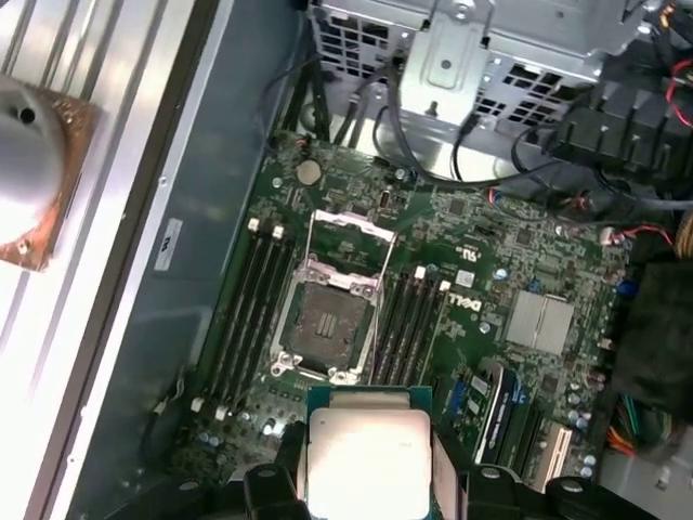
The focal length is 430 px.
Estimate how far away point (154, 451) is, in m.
0.309
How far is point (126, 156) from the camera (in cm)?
38.2
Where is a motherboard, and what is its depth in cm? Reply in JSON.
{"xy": [371, 275], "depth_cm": 34.8}
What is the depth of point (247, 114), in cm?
29.3
